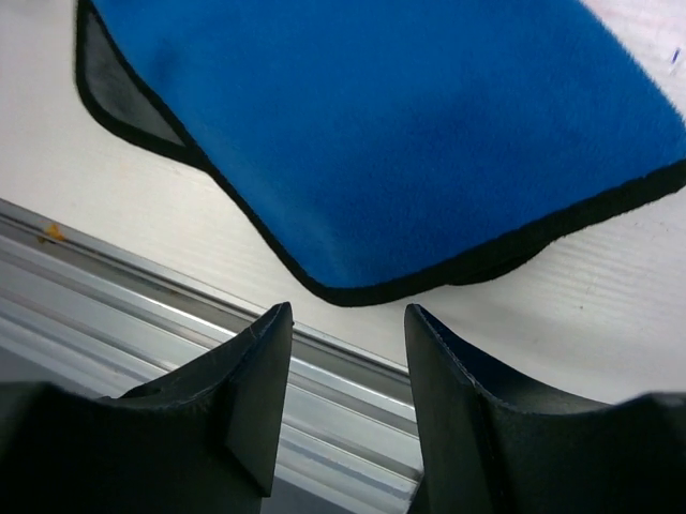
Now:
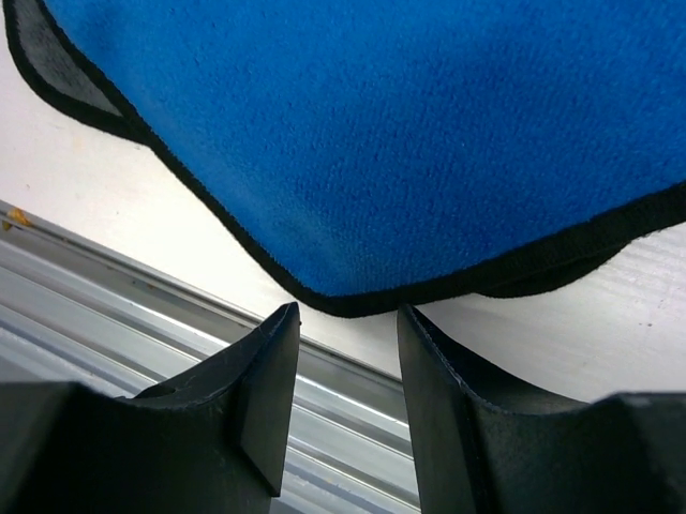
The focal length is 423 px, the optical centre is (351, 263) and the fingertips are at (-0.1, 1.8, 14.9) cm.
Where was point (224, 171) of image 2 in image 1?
[253, 180]
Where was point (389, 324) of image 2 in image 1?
[377, 313]
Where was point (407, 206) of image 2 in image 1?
[391, 212]
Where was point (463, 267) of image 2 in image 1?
[430, 264]
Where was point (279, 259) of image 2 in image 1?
[291, 252]
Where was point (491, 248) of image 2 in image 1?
[450, 249]
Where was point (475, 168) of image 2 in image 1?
[441, 187]
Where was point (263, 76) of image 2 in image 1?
[288, 110]
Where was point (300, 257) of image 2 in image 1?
[307, 252]
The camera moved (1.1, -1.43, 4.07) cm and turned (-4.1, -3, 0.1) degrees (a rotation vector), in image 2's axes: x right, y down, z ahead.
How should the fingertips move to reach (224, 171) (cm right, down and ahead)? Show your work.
Match in image 1: (253, 180)
Lens distortion: small
With the camera's turn undone = (253, 180) rotated by (4.1, 3, -0.1) degrees = (274, 149)
Parallax in x = 274 - 224 = 50 px
Pixels from centre = 274 - 351 = -77 px
Depth = (focal length * move right - pixels from centre * move ahead) / parallax = (423 * 1.1 - (-77) * 4.07) / 50 = (465.3 - (-313.39)) / 50 = 778.69 / 50 = 15.6 cm
Right of the camera = (x - centre x) * depth / focal length = (224 - 351) * 15.6 / 423 = -4.7 cm
Down from the camera = (y - centre y) * depth / focal length = (171 - 263) * 15.6 / 423 = -3.4 cm
From the fingertips = (right, down, depth) - fingertips = (-4.7, -3.4, 15.6) - (-0.1, 1.8, 14.9) = (-4.6, -5.2, 0.7) cm
Between the fingers? no
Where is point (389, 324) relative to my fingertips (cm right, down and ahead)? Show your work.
Match in image 1: (377, 313)
Lens distortion: small
With the camera's turn undone = (377, 313) rotated by (4.1, 3, -0.1) degrees = (399, 283)
Parallax in y = 283 - 324 = -41 px
Pixels from centre = 283 - 263 = 20 px
Depth = (focal length * move down - pixels from centre * move ahead) / parallax = (423 * (-1.43) - 20 * 4.07) / (-41) = (-604.89 - 81.4) / (-41) = -686.29 / (-41) = 16.7 cm
Right of the camera = (x - centre x) * depth / focal length = (389 - 351) * 16.7 / 423 = 1.5 cm
Down from the camera = (y - centre y) * depth / focal length = (324 - 263) * 16.7 / 423 = 2.4 cm
From the fingertips = (right, down, depth) - fingertips = (1.5, 2.4, 16.7) - (-0.1, 1.8, 14.9) = (1.6, 0.6, 1.8) cm
Between the fingers? maybe
